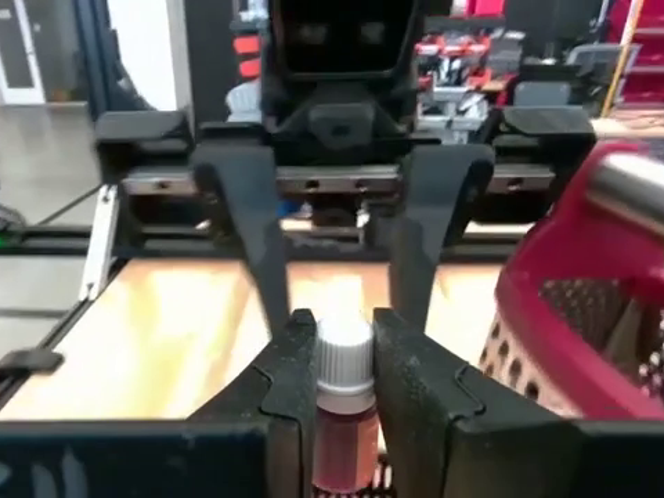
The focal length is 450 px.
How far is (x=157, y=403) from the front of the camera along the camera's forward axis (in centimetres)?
37.2

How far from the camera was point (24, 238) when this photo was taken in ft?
2.076

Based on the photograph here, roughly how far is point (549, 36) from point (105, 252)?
472.8cm

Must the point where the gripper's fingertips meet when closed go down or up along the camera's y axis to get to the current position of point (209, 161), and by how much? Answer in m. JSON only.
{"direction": "up", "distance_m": 0.050}

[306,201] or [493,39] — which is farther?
[493,39]

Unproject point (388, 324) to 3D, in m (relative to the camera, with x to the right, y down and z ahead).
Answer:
(0.012, 0.016, 0.095)

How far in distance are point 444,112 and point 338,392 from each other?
214.3 centimetres

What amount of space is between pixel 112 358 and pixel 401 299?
37.6 cm

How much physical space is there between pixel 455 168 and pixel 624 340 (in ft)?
0.405

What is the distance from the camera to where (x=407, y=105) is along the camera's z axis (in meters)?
0.179

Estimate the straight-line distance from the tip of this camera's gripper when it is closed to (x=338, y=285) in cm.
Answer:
46.6

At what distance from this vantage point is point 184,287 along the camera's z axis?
1.826 ft

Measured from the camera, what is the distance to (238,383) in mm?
66

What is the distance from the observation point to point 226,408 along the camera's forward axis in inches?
2.32

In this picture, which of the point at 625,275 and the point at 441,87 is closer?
the point at 625,275

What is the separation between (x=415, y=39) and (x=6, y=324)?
233.2 centimetres

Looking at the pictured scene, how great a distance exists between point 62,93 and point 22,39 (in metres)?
0.634

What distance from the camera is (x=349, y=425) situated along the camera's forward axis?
97 millimetres

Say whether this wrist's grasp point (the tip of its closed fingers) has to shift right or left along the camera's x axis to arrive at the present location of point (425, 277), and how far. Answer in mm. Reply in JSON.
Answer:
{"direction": "right", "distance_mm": 29}

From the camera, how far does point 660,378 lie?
204 mm

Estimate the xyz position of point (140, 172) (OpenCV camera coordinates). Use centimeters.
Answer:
(-7.6, -3.1, 17.1)

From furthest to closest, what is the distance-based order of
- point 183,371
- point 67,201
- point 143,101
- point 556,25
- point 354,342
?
point 556,25
point 67,201
point 143,101
point 183,371
point 354,342

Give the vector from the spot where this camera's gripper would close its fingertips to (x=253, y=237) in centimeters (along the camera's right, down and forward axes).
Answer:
(-2.9, -2.3, 4.1)

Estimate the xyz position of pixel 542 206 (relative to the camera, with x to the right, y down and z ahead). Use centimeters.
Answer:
(9.0, -1.8, 19.8)

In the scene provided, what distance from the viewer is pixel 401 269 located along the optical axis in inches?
5.91

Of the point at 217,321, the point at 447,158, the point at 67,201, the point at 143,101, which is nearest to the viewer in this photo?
the point at 447,158

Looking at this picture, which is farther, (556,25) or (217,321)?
(556,25)
